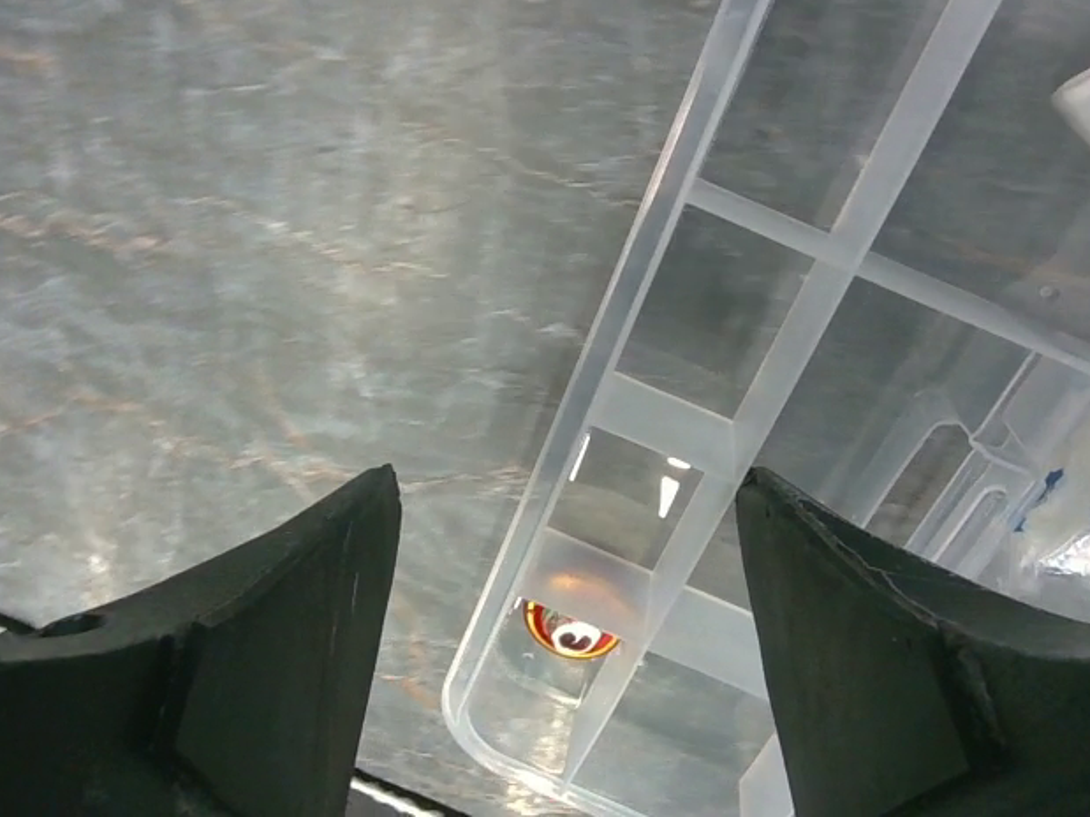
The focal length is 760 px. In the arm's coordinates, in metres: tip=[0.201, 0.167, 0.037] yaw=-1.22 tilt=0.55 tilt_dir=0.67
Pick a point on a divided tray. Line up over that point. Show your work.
Divided tray: pixel (633, 307)
Where the gripper would land: (591, 423)
Offset right in the picture ≈ 0.009 m
Offset up in the picture ≈ 0.029 m
Picture right, in the arm's axes = (cos(yaw), sin(yaw)) = (cos(-1.22), sin(-1.22)) = (0.344, -0.939)
Picture up, in the arm's axes = (-sin(yaw), cos(yaw)) = (0.939, 0.344)
Move = offset right * picture right + offset up * picture up = 0.009 * (0.344, -0.939) + 0.029 * (0.939, 0.344) = (0.030, 0.002) m
New position = tip + move = (0.201, 0.167) + (0.030, 0.002) = (0.231, 0.169) m
Length of the move = sqrt(0.030^2 + 0.002^2) = 0.030 m
Lined up already (within 0.02 m)? 0.030 >= 0.02, so no
